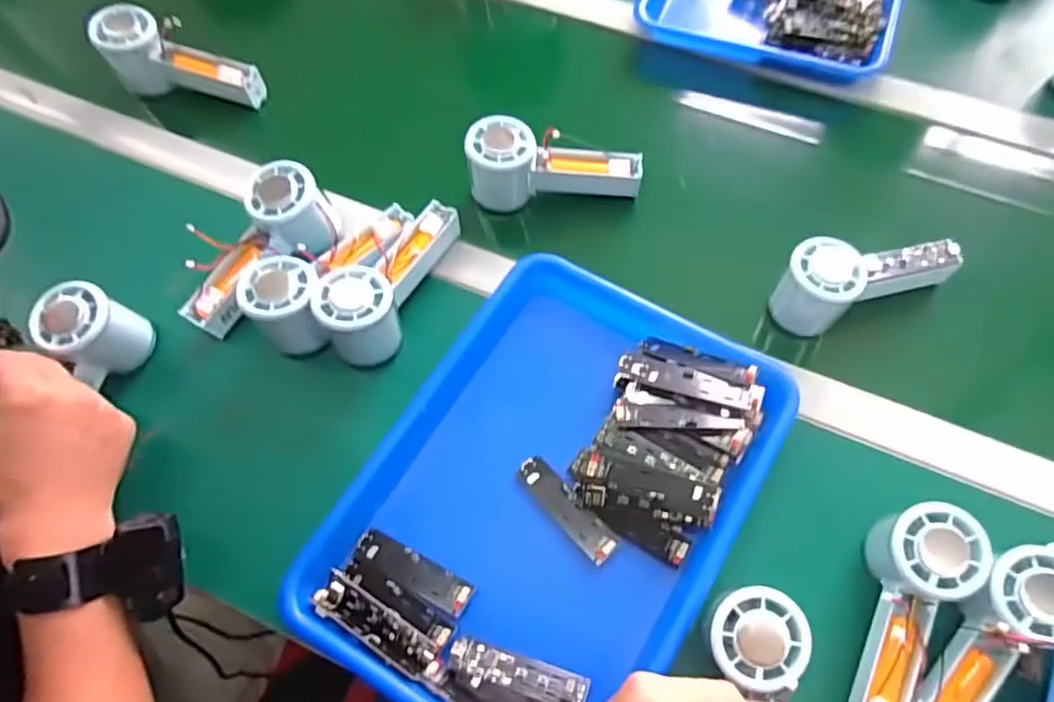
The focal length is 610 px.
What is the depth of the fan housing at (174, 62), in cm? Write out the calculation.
Opposite edges: (88, 18), (261, 108)
Real size ≈ 19.1 cm
Apparent size = √((261 − 88)² + (108 − 18)²) = 195 px
Distance = focal length × real size ÷ apparent size = 610 × 19.1 ÷ 195 = 59.7 cm
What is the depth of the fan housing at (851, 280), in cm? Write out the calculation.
Opposite edges: (771, 319), (953, 240)
Real size ≈ 15.9 cm
Apparent size = √((953 − 771)² + (319 − 240)²) = 198 px
Distance = focal length × real size ÷ apparent size = 610 × 15.9 ÷ 198 = 49.0 cm
